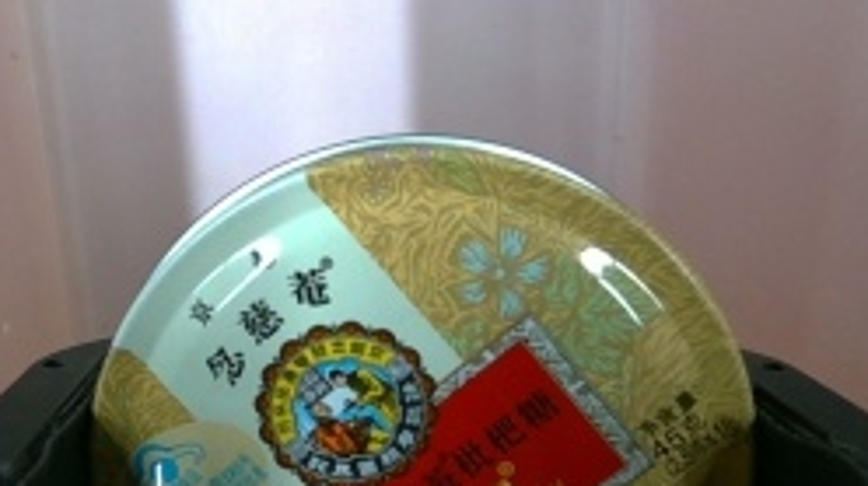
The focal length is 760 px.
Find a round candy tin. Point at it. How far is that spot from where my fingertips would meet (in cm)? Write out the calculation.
Where the fingertips would meet: pixel (391, 379), depth ≈ 11.2 cm
Round candy tin: pixel (421, 396), depth ≈ 7.0 cm
Ahead = object depth − fingertip depth = 7.0 − 11.2 = -4.2 cm
Right of the fingertips ≈ -0.1 cm
Down from the fingertips ≈ -0.1 cm
Distance = √(ahead² + right² + down²) = √((-4.2)² + (-0.1)² + (-0.1)²) = 4.2 cm
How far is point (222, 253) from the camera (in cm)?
6.8
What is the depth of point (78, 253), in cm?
19.7
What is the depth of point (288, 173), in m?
0.067
